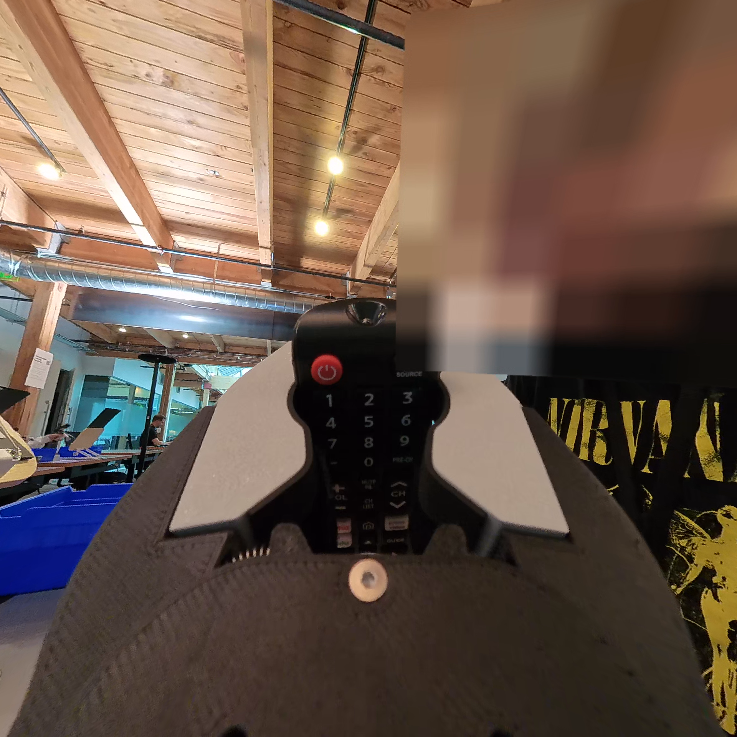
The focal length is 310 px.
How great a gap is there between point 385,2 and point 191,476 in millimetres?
2777

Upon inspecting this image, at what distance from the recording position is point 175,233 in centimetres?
386.2

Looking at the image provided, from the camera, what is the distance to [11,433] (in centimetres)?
32.7

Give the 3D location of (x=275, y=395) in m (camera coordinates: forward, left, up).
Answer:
(0.094, 0.028, -0.008)

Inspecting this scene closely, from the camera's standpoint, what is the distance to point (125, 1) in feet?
5.97

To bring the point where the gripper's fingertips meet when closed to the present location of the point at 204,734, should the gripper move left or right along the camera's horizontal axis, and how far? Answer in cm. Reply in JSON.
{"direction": "left", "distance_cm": 2.0}

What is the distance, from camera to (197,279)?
3971 millimetres

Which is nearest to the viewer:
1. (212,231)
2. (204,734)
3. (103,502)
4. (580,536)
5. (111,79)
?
(204,734)

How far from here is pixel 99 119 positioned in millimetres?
2343

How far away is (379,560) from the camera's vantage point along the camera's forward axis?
52 millimetres

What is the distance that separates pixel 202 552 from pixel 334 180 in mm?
3522

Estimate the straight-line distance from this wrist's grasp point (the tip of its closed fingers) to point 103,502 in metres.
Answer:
0.70

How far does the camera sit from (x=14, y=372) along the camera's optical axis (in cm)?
346.4

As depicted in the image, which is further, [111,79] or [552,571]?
[111,79]

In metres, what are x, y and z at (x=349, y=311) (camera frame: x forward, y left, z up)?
(0.096, 0.006, 0.018)

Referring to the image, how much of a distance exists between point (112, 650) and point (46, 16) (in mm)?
3292

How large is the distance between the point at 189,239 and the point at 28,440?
8.908 feet

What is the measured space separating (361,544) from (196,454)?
74 millimetres

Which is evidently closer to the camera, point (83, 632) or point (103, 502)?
point (83, 632)

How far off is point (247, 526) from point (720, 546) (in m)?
0.34

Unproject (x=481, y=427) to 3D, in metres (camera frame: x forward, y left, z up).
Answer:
(0.083, -0.030, -0.016)

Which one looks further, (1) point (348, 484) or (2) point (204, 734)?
(1) point (348, 484)

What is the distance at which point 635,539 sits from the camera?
58mm

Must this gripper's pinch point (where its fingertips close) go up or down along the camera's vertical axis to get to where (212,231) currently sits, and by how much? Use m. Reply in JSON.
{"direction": "up", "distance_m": 1.683}

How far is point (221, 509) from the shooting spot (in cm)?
6.3

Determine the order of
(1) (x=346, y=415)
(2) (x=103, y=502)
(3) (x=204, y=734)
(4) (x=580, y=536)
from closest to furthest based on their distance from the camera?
(3) (x=204, y=734)
(4) (x=580, y=536)
(1) (x=346, y=415)
(2) (x=103, y=502)

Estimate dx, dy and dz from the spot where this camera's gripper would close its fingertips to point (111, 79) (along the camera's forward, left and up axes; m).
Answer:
(2.071, 1.843, 2.060)
